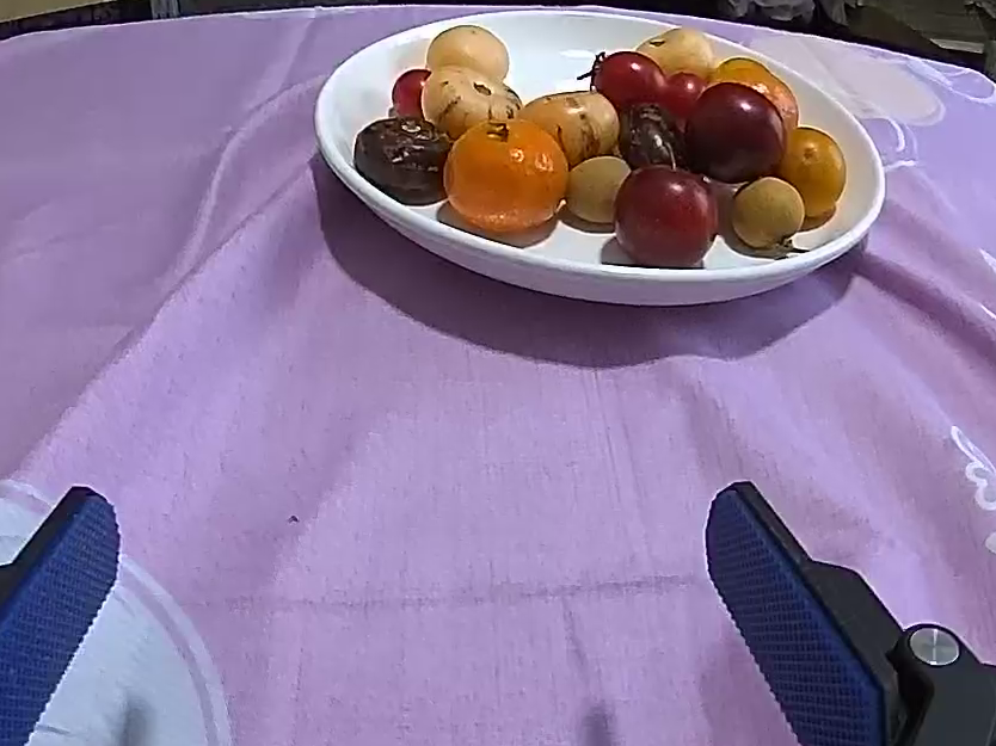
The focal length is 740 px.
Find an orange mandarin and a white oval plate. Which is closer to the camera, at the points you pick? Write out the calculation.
Orange mandarin: at (504, 177), depth ≈ 26.4 cm
White oval plate: at (663, 281), depth ≈ 22.0 cm
Compare the depths: 22.0 < 26.4
Closer to the camera: white oval plate
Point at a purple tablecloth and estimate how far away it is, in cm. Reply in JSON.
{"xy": [412, 427], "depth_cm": 22.3}
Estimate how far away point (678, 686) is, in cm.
15.1
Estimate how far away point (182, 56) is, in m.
0.484
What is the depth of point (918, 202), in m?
0.308
